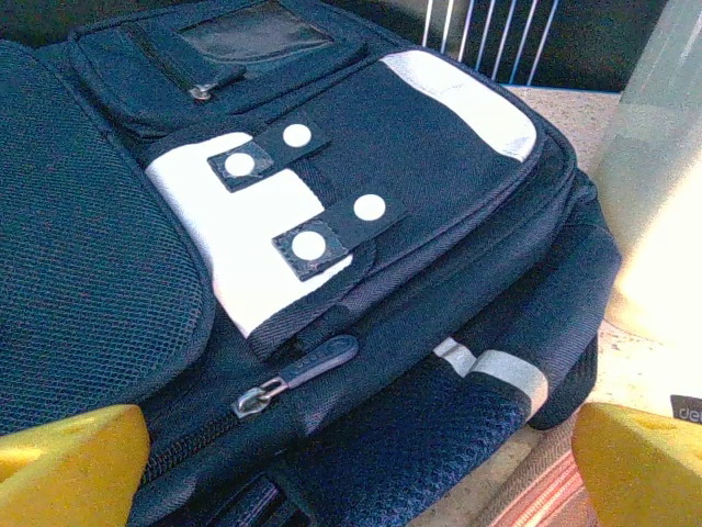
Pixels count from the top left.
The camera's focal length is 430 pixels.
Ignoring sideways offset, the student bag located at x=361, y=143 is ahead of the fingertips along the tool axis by 15.5 cm.
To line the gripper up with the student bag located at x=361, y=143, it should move 0.2 cm right and 3.2 cm up.
